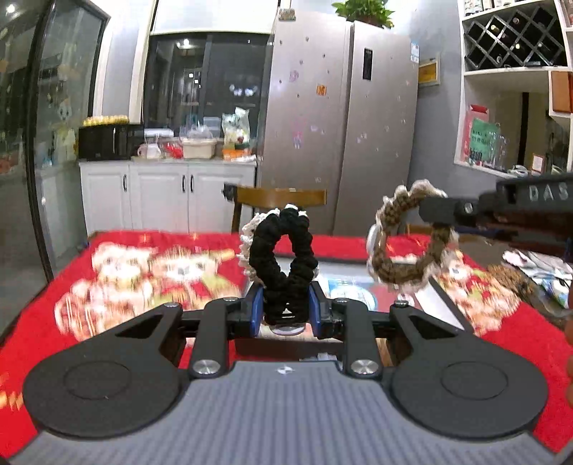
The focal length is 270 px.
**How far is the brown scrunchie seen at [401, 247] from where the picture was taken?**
around 631 mm

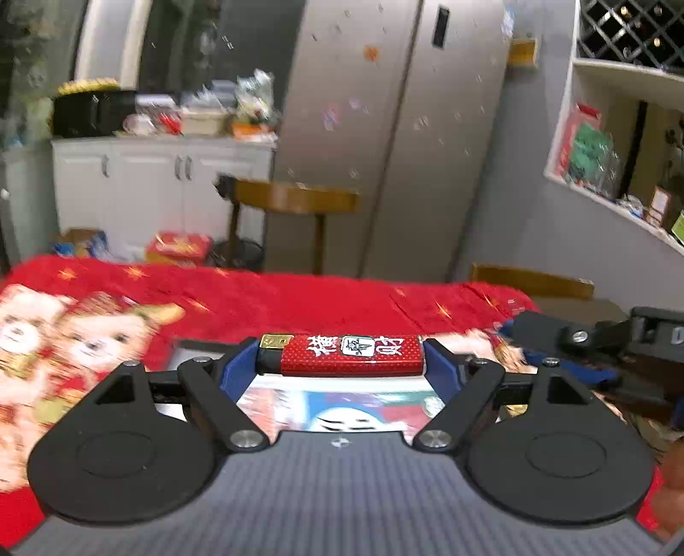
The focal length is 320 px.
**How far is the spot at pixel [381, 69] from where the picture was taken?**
around 1057 mm

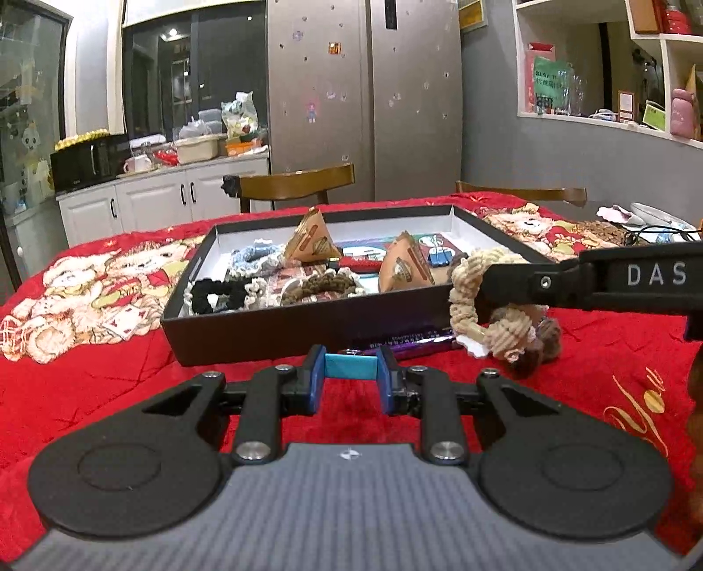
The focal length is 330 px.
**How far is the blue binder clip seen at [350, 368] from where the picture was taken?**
around 142 mm

